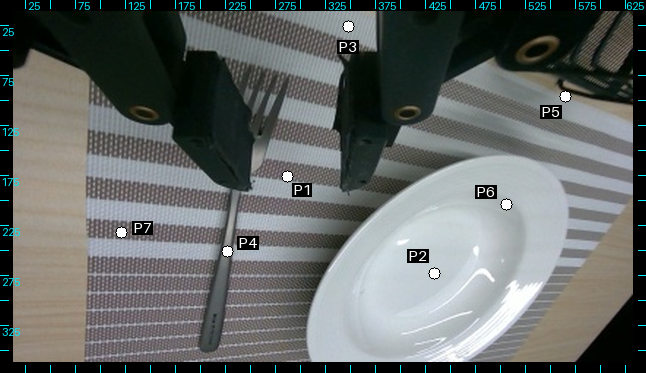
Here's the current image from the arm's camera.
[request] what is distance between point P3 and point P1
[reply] 3.3 inches
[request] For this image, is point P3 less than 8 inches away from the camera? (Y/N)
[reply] Y
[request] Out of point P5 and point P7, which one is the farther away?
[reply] point P5
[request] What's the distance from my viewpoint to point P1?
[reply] 7.1 inches
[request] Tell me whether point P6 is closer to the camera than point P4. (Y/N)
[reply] N
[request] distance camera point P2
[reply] 10.0 inches
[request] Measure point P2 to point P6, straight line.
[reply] 3.0 inches
